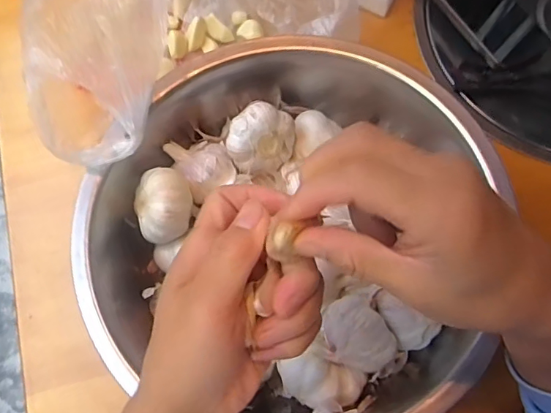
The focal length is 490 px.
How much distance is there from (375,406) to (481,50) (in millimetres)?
350

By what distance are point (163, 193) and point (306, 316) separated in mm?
170

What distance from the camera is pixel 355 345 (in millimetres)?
329

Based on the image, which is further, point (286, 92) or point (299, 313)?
point (286, 92)

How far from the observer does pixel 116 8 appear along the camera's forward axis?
0.43 metres

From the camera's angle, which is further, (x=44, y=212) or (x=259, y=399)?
(x=44, y=212)

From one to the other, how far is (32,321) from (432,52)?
1.516ft

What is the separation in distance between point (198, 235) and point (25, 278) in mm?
282

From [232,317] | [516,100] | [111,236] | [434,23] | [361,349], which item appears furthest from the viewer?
[434,23]

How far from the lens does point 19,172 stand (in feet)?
1.58

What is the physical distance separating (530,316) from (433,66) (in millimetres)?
349

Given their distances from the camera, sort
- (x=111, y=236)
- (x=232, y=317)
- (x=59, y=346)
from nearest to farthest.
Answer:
(x=232, y=317)
(x=111, y=236)
(x=59, y=346)

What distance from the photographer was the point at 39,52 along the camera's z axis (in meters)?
0.39

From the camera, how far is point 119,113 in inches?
13.52

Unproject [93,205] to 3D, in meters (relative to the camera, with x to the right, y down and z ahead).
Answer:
(-0.133, -0.001, 0.357)

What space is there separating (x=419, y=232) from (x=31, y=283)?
37.9 cm

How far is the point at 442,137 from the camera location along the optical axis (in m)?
0.38

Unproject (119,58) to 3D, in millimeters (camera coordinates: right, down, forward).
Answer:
(-124, -118, 393)

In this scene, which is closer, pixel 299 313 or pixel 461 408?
pixel 299 313

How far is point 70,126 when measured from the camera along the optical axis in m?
0.41

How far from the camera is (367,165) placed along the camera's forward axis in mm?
195

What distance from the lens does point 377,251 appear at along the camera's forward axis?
20.9 cm

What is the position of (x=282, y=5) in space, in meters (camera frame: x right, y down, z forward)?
(0.007, -0.183, 0.450)
